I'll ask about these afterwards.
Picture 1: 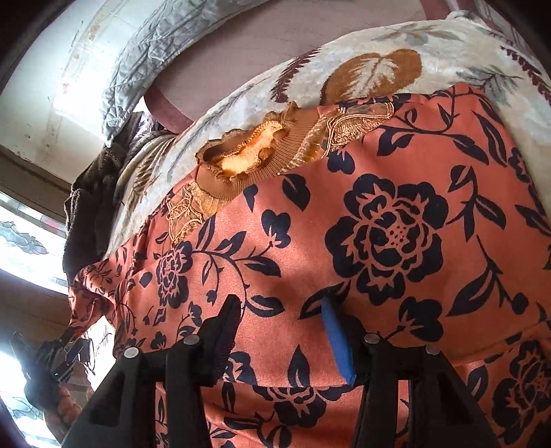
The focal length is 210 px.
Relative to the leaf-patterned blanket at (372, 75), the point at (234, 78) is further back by 176 millimetres.
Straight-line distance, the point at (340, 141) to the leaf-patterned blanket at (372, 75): 122 millimetres.
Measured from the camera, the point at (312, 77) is 209 millimetres away.
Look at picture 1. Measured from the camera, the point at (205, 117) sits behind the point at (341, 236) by 233 millimetres.
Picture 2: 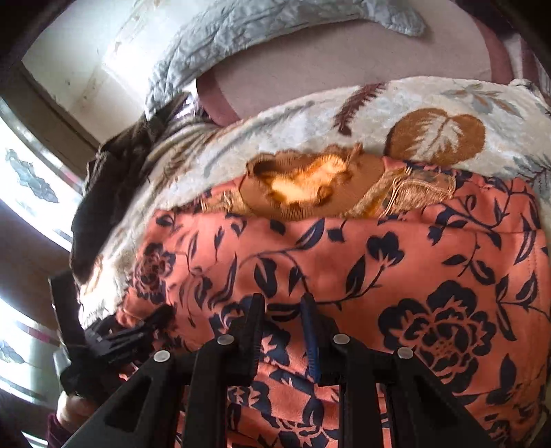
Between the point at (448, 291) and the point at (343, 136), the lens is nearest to the point at (448, 291).
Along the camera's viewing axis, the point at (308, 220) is 162 millimetres out.
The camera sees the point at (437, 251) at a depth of 109 millimetres.
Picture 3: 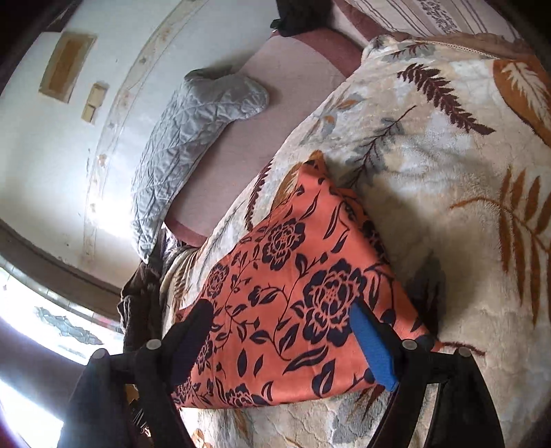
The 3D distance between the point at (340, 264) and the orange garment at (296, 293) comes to 53 millimetres.
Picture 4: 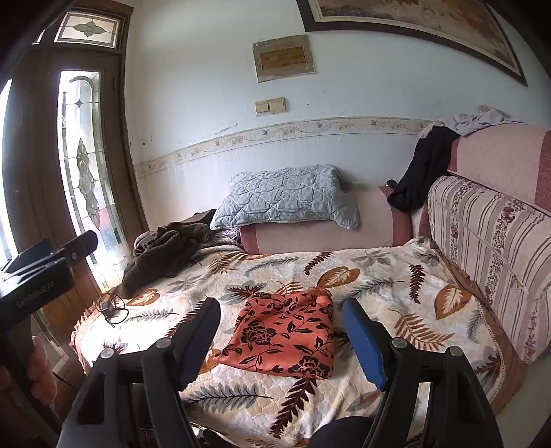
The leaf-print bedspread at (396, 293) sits 558 millimetres from the camera.
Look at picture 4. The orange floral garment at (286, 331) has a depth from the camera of 455 millimetres.
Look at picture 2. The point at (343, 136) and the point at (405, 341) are 223 millimetres apart.
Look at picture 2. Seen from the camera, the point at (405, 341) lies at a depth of 96 millimetres.
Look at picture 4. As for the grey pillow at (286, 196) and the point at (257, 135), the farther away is the point at (257, 135).
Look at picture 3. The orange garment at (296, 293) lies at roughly 197 millimetres from the camera.
